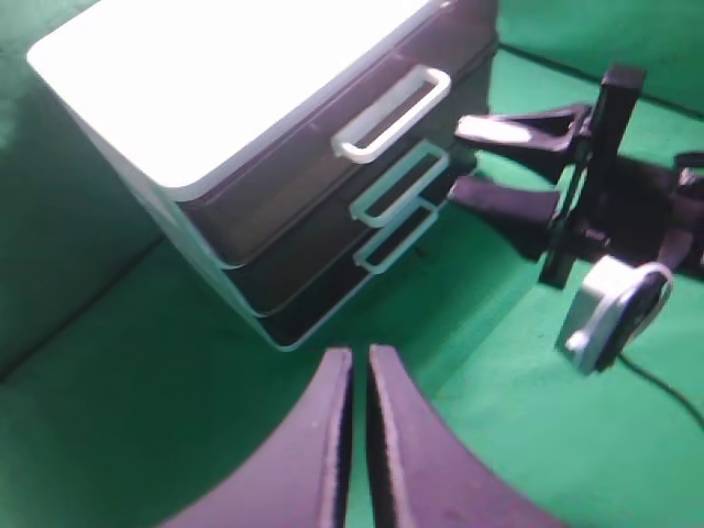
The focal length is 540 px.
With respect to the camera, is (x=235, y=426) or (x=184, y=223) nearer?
(x=184, y=223)

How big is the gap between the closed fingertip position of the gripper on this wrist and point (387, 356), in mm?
13

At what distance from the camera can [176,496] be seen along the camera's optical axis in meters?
0.54

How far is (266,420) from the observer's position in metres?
0.56

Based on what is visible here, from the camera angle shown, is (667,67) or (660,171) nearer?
(660,171)

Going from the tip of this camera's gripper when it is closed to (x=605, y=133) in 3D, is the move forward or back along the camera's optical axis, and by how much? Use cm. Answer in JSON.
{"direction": "forward", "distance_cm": 19.5}

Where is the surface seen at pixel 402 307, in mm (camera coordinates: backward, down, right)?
(-609, 69, 56)

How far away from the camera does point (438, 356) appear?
572 mm

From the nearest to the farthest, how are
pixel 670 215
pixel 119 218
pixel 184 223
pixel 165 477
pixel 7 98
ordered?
pixel 670 215 → pixel 184 223 → pixel 7 98 → pixel 165 477 → pixel 119 218

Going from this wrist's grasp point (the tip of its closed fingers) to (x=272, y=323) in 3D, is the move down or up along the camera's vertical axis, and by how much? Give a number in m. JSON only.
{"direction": "down", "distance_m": 0.047}

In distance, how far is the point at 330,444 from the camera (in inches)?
3.13

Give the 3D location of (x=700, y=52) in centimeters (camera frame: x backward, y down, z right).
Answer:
(-60.6, -21.5, 38.6)

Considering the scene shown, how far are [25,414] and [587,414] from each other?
23.30 inches

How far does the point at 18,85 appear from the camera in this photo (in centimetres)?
47.9

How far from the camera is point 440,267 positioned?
628 mm

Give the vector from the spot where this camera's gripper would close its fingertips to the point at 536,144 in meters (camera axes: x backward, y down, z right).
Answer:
(-0.230, -0.097, 0.116)

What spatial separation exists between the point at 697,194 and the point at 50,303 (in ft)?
2.07

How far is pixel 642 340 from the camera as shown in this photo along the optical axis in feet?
1.80

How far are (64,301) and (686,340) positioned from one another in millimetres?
674

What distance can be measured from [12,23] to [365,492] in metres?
0.52

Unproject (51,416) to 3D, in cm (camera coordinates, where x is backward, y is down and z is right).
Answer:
(-59.9, 18.7, -33.0)

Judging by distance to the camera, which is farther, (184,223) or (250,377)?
(250,377)

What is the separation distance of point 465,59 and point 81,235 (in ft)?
1.47

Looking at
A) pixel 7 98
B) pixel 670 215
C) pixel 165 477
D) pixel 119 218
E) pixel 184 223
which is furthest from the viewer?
pixel 119 218

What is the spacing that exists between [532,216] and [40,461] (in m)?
0.56

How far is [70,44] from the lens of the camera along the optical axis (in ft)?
1.49

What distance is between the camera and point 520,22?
753 millimetres
